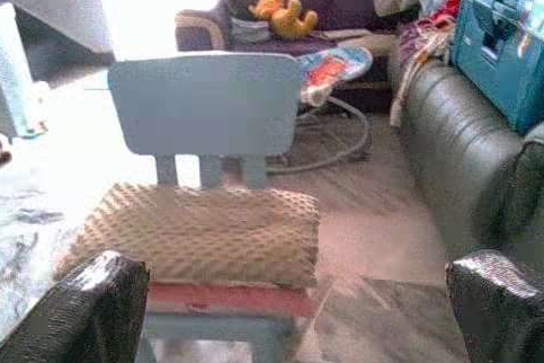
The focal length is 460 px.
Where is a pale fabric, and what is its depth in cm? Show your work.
Pixel: (193, 235)
Opposite edges: (78, 230), (317, 239)
Span in pixels = √((317 - 78)² + (239 - 230)²) = 239 px
Physical span ≈ 43.4 cm
Distance = focal length × physical span / span in pixels = 460 × 43.4 / 239 = 83.5 cm
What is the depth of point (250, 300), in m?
0.757
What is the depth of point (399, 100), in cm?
158.7
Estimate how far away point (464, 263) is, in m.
0.096
